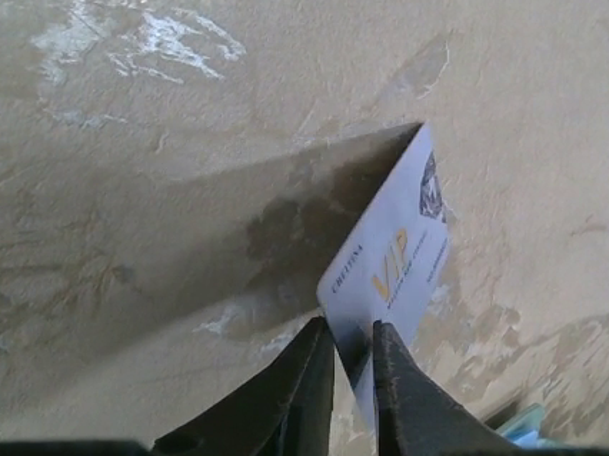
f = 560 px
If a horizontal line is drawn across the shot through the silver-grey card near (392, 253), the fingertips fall below it.
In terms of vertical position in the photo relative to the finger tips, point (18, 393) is further down.
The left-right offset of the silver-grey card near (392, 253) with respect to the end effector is 0.01 metres to the right.
